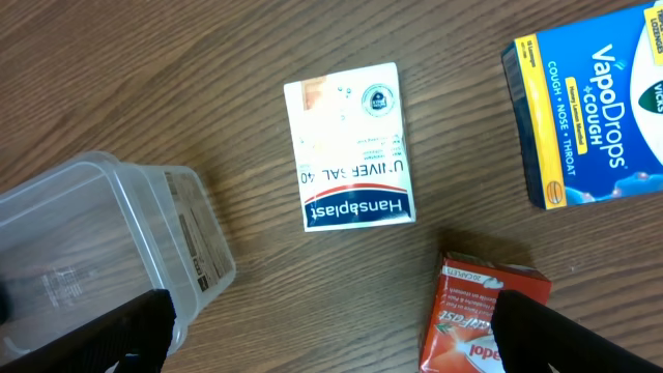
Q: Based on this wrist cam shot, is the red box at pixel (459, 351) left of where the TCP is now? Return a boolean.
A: False
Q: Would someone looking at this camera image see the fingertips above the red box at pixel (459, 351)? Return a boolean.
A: True.
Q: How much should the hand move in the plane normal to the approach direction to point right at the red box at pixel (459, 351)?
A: 92 millimeters to the right; 133 millimeters down.
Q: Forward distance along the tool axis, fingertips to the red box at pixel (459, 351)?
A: 94 millimeters.
